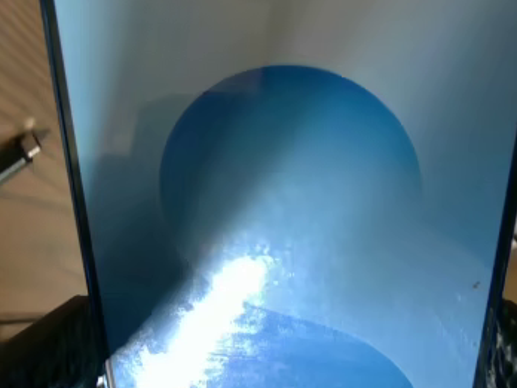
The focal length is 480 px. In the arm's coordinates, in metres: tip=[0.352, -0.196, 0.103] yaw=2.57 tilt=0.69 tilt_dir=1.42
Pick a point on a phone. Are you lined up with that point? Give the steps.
Phone: at (296, 30)
Going straight down, the gripper lands at: (293, 326)
Gap right in the image ≈ 0.011 m
Gap up in the image ≈ 0.045 m
Image right, in the arm's axes = (cos(yaw), sin(yaw)) = (cos(2.57), sin(2.57)) = (-0.841, 0.541)
Image up, in the arm's axes = (-sin(yaw), cos(yaw)) = (-0.541, -0.841)
Move = gap right × image right + gap up × image up = 0.011 × (-0.841, 0.541) + 0.045 × (-0.541, -0.841) = (-0.034, -0.032) m
Target = tip + move = (0.352, -0.196) + (-0.034, -0.032) = (0.318, -0.228) m
Distance to move = √((-0.034)² + (-0.032)²) = 0.047 m
Lined up (within 0.02 m)? 0.047 ≥ 0.02, so no
